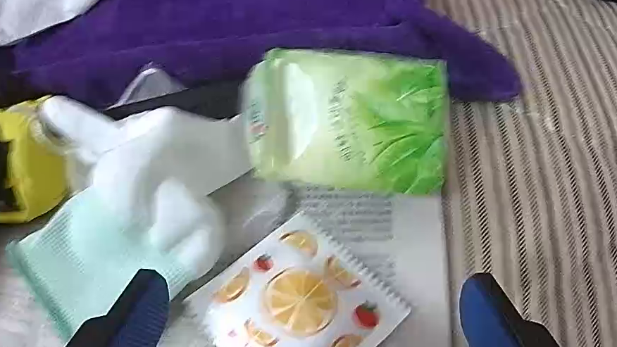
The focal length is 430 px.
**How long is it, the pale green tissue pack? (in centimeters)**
7.8

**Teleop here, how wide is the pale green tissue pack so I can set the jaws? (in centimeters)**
5.2

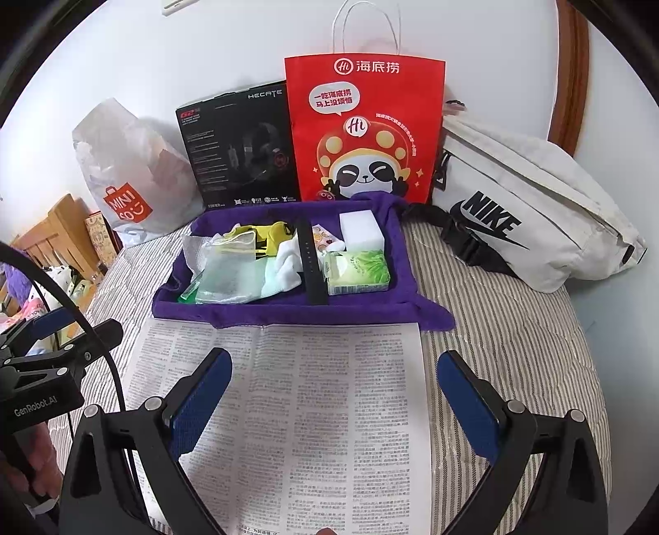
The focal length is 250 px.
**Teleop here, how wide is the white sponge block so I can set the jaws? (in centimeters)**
5.4

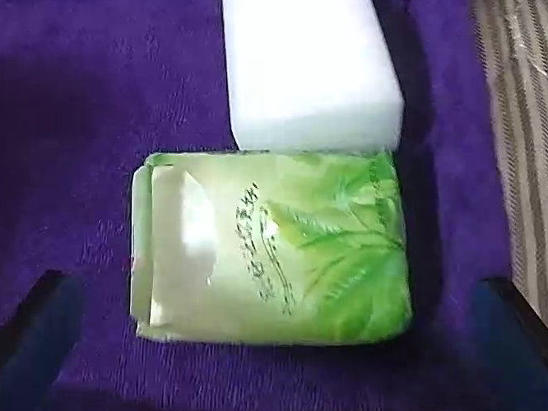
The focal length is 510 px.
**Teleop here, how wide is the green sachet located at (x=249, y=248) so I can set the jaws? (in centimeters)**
5.2

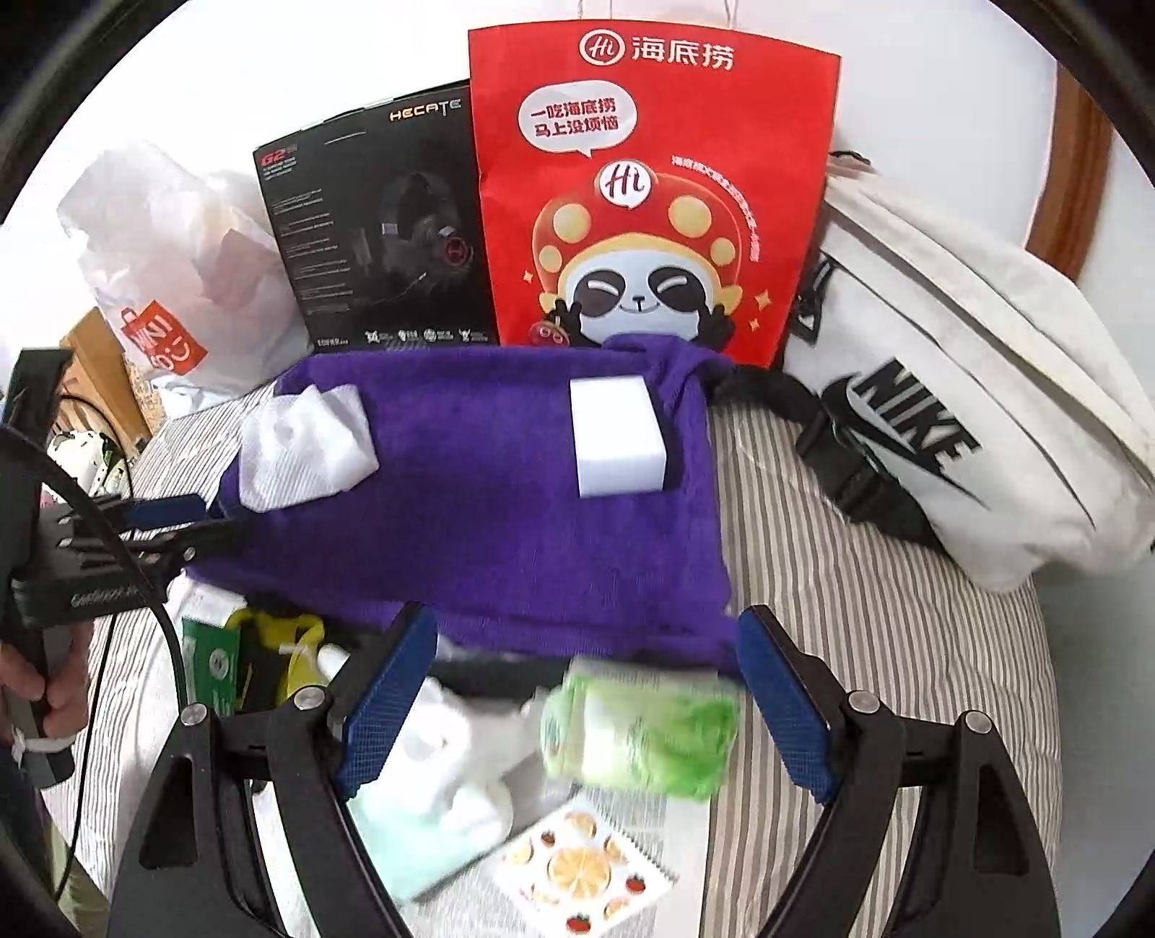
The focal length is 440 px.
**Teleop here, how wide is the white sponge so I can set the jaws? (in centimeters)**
4.9

